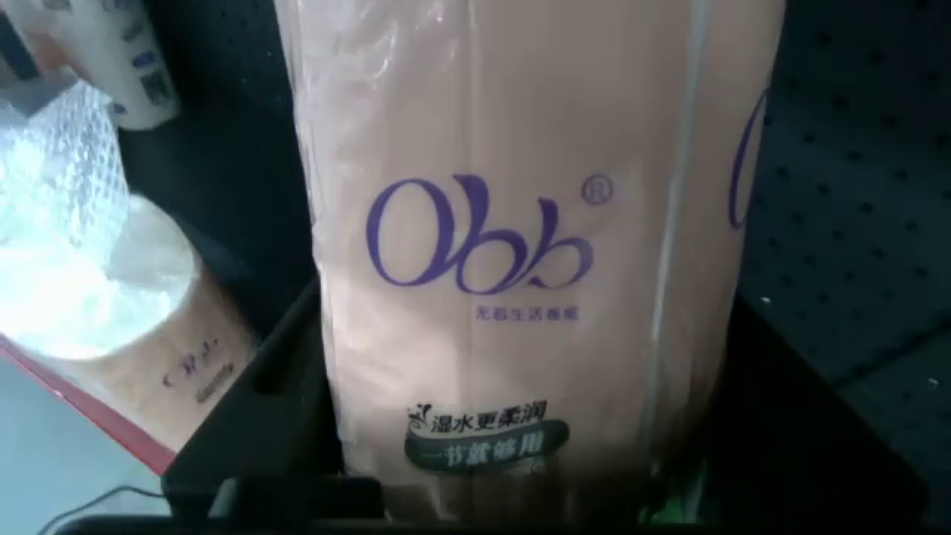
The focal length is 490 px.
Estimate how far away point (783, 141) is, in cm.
28.2
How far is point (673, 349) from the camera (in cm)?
7.2
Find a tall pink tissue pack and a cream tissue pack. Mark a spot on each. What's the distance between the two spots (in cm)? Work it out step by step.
Tall pink tissue pack: pixel (529, 128), depth ≈ 5.8 cm
Cream tissue pack: pixel (121, 314), depth ≈ 17.8 cm
Gap across the image ≈ 13.9 cm
Depth gap = 17.8 - 5.8 = 12.0 cm
Straight-line distance = √(gap across the image² + depth gap²) = √(13.9² + 12.0²) = 18.4 cm
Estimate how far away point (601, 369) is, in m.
0.070
